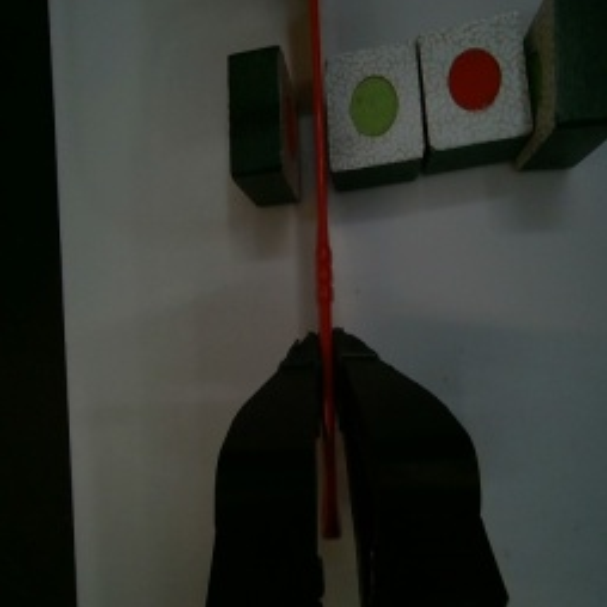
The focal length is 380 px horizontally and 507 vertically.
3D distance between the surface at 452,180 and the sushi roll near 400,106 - 37 millimetres
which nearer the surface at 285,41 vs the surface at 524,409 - the surface at 524,409
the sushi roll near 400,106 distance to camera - 138 millimetres
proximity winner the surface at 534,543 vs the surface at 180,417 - the surface at 534,543
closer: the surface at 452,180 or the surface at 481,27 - the surface at 481,27
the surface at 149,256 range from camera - 183 millimetres
